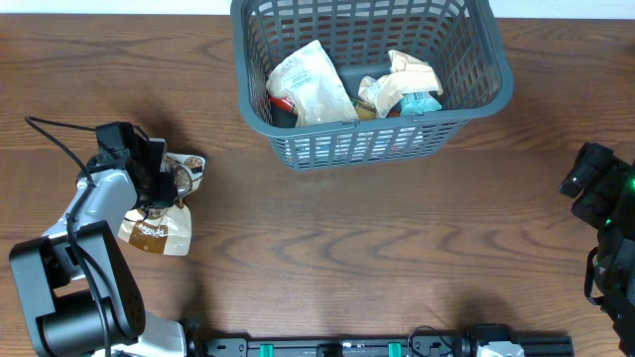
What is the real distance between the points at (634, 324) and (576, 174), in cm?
20.2
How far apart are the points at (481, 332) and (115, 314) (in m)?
0.53
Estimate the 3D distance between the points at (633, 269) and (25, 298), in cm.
54.0
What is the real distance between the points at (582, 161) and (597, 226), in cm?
7.0
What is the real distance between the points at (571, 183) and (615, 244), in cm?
14.3
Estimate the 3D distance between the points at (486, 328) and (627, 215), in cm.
41.3
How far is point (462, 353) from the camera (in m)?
0.70
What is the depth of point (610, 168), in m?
0.44
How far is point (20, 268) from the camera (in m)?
0.44
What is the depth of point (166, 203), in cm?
82.1
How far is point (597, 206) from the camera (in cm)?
46.5
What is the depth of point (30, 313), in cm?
43.5
